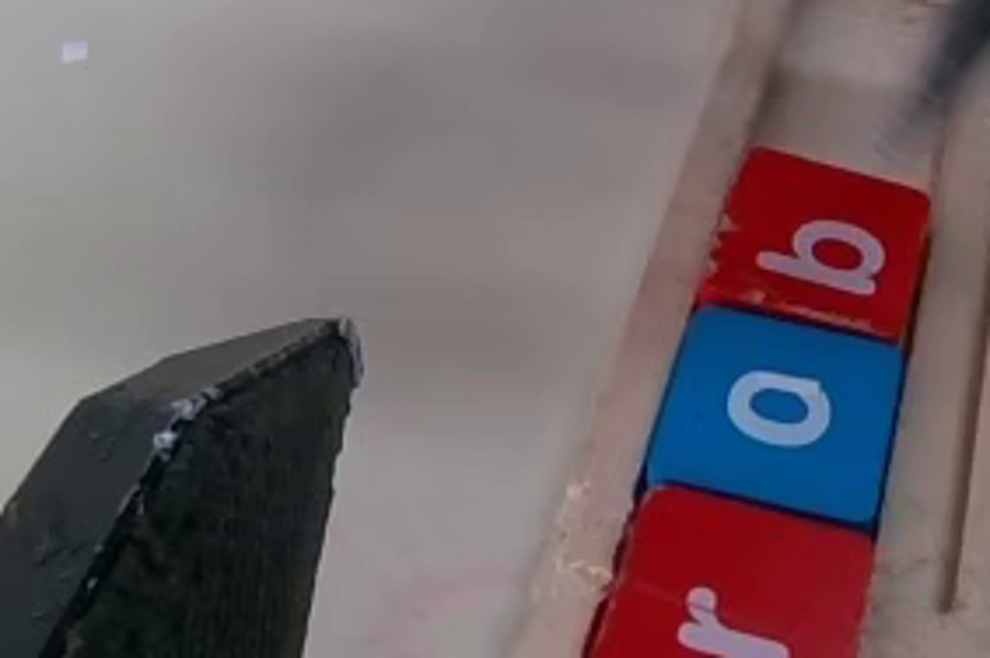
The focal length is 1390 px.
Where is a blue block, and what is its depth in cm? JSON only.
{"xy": [778, 414], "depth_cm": 19.1}
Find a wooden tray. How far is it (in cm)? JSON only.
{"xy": [823, 57], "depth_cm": 24.9}
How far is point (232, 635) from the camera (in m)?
0.079
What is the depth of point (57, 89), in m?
0.232
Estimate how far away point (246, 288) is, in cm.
20.8
